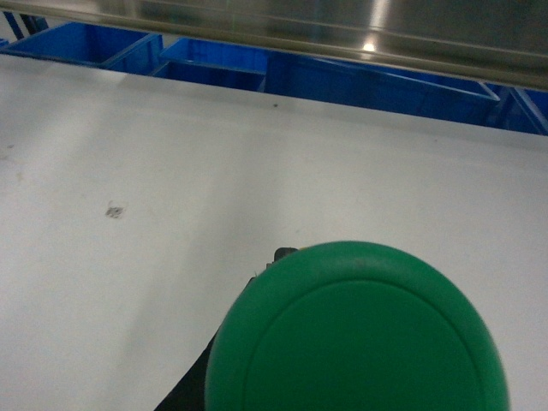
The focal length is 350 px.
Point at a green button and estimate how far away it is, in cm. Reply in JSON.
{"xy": [360, 343], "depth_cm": 6.4}
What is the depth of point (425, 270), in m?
0.069
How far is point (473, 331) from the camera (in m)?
0.065
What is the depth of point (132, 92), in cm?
45.9
